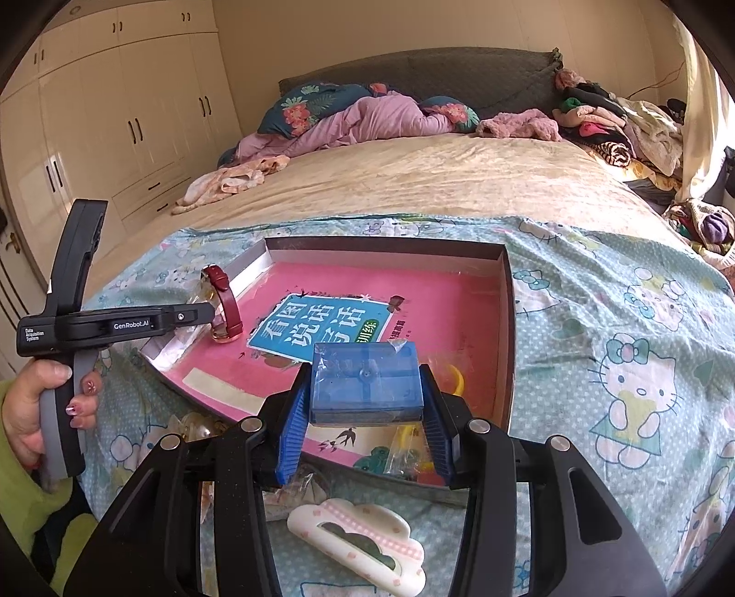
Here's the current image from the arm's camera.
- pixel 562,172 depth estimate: 553 mm
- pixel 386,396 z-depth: 95 mm
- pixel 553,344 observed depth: 185 mm
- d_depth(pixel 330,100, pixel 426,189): 673 mm
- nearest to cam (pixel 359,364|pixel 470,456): Pixel 470,456
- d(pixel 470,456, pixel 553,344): 170 mm
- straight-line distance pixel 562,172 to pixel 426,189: 418 mm
